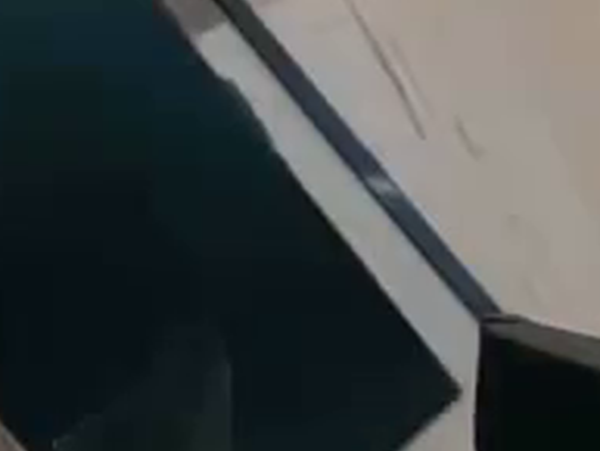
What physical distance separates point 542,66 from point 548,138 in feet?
0.047

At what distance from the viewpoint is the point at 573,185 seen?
0.201m

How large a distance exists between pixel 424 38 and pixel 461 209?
0.114 feet

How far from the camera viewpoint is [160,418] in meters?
0.082

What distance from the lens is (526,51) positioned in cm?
20.2

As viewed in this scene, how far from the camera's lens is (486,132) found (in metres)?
0.200

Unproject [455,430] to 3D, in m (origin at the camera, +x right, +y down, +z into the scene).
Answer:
(0.029, 0.039, 0.195)

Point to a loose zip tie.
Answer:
(284, 85)

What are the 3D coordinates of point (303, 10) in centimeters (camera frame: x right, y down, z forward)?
(0.0, -4.3, 19.9)

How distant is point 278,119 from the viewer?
19.6 centimetres

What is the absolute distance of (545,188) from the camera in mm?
201

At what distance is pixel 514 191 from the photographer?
0.200 metres

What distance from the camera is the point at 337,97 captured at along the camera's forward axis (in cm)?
19.8
